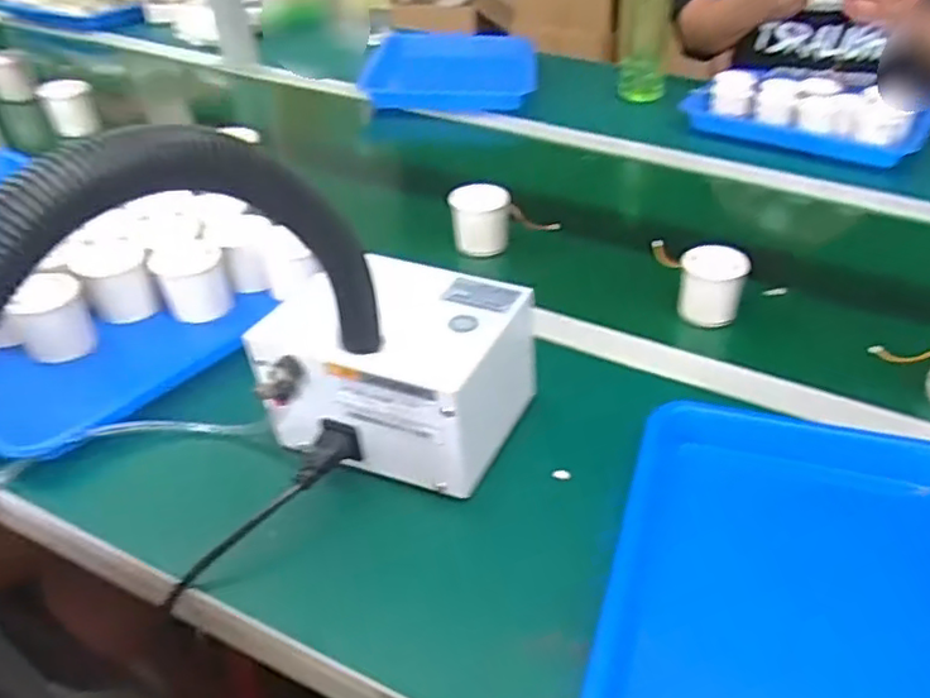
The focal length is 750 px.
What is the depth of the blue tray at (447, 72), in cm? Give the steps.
Edges: (362, 70), (537, 75)
Actual span ≈ 28.5 cm
Span in the image = sqrt((537 - 362)^2 + (75 - 70)^2) = 175 px
Distance from the camera = focal length * actual span / span in the image = 750 * 28.5 / 175 = 122.1 cm
